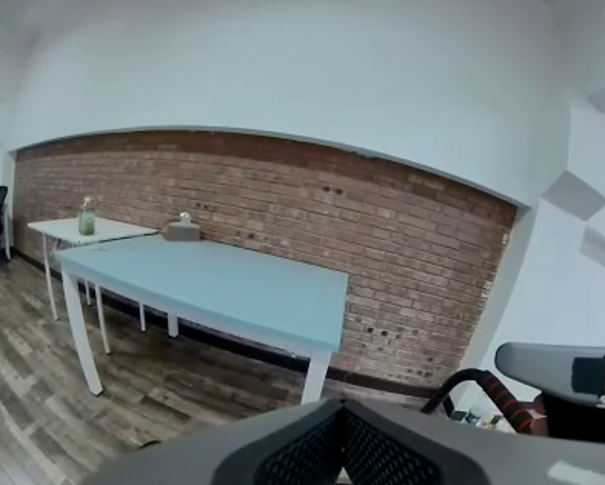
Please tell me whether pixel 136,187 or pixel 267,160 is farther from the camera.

pixel 136,187

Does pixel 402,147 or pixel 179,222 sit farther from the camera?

pixel 179,222

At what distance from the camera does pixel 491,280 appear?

around 1.09 meters

